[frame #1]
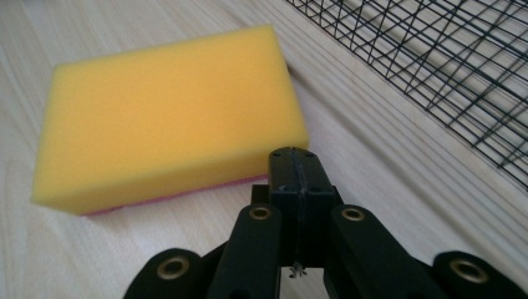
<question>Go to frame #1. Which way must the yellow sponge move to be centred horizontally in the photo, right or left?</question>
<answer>right</answer>
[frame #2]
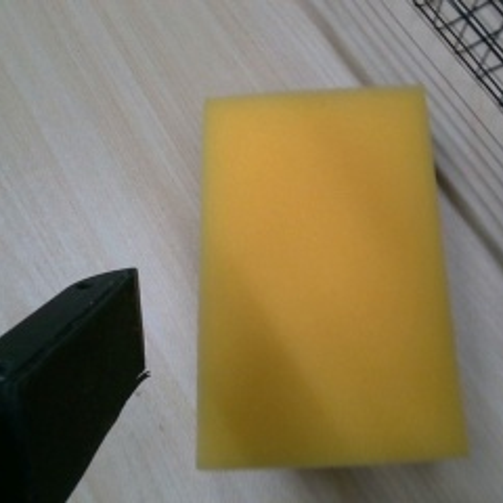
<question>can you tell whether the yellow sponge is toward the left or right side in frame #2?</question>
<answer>right</answer>
